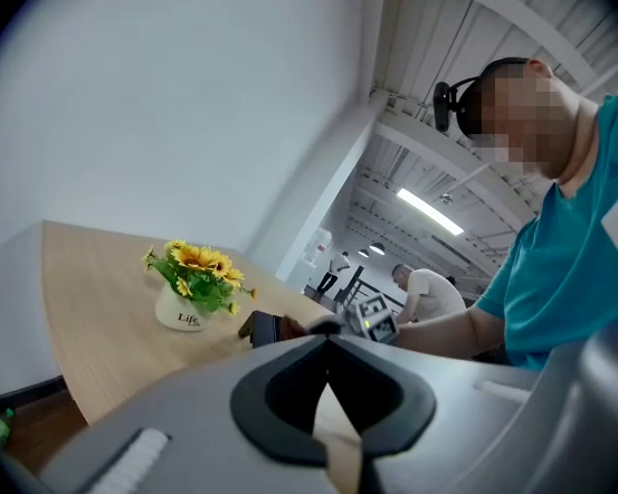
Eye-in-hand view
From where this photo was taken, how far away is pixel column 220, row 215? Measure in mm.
That's 833 millimetres.

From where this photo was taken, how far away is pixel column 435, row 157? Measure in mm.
Looks like 1497 millimetres.

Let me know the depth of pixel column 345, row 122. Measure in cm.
Maybe 143.3 centimetres.

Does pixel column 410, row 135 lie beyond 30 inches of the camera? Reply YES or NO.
YES

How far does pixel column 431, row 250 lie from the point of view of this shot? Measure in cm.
The depth is 393.3 centimetres.

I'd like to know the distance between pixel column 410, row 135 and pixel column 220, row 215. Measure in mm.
My estimate is 2025 millimetres.

